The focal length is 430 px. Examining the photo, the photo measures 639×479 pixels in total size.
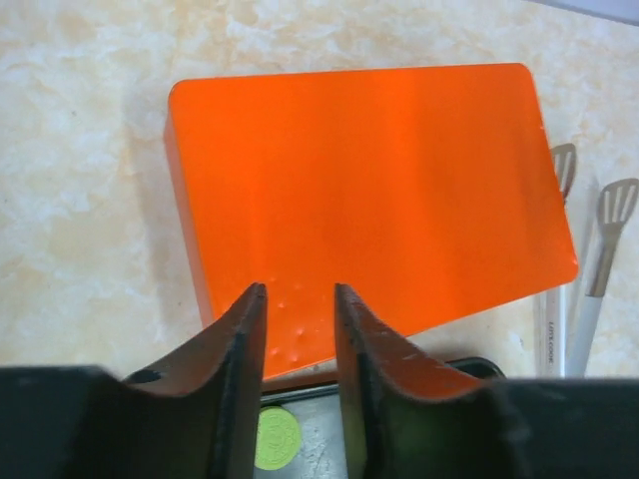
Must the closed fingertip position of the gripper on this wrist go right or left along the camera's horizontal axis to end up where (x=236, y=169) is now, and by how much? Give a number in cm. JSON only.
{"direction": "left", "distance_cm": 4.8}

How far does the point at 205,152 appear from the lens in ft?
0.897

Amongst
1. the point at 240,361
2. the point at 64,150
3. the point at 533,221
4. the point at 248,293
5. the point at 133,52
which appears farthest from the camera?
the point at 533,221

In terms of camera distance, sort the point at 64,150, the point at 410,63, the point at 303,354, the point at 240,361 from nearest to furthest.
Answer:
1. the point at 240,361
2. the point at 303,354
3. the point at 64,150
4. the point at 410,63

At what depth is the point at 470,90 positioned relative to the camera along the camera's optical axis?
0.366 m

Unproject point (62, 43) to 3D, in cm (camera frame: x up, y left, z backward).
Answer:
(14.8, 19.4, -31.4)

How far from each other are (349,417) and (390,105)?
27.6cm

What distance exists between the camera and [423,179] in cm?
33.3

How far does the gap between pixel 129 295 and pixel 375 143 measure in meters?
0.212

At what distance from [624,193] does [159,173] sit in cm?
49.8

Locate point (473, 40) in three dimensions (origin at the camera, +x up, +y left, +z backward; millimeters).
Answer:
(223, -172, -487)

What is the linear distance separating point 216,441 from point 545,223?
1.243 ft

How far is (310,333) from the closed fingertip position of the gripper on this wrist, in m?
0.136

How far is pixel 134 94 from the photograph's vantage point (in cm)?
32.9

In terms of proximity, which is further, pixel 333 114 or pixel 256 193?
pixel 333 114

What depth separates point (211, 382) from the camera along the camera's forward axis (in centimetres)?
6.8

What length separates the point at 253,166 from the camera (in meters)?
0.283

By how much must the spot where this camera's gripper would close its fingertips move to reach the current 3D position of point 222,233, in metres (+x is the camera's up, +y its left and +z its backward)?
(0.023, 0.054, -0.120)

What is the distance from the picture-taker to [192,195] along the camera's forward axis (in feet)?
0.873

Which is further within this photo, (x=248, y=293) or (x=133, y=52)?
(x=133, y=52)

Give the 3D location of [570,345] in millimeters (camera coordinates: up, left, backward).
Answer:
(-111, -263, -461)

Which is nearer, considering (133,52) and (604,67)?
(133,52)

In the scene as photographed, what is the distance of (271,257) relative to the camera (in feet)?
0.911

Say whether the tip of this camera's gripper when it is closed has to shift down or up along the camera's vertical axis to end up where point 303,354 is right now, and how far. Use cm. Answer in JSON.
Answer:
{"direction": "down", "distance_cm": 5.4}

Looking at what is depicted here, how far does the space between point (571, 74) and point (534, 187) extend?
0.872ft

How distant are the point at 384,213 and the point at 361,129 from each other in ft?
0.212

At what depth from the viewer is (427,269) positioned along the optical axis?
0.321m
